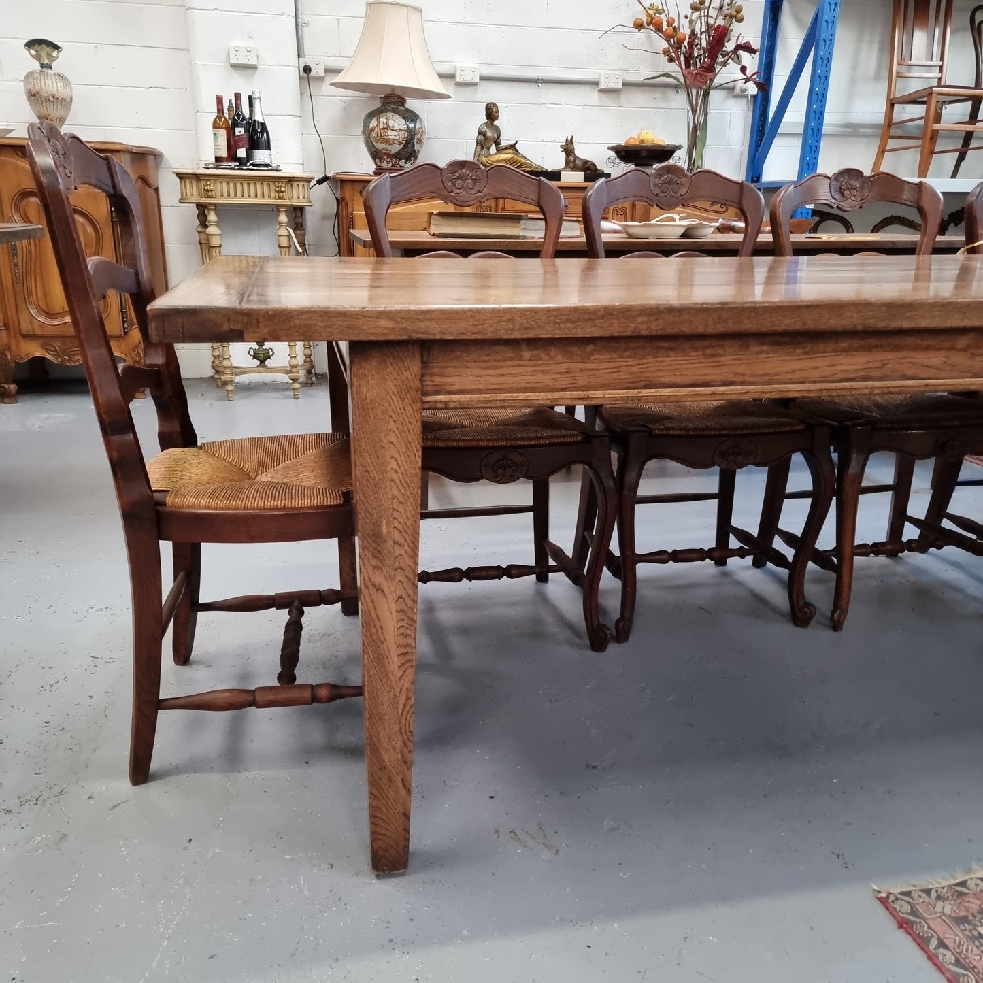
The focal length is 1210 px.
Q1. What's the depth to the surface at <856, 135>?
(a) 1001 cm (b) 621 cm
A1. (b)

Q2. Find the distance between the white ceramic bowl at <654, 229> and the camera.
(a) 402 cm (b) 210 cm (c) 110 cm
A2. (a)

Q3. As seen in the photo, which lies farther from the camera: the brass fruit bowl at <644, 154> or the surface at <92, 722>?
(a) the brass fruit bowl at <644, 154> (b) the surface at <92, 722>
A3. (a)

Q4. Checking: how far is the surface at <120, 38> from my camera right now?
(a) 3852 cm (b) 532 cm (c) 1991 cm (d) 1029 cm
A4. (b)

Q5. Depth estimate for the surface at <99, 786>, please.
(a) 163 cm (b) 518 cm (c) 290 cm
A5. (c)

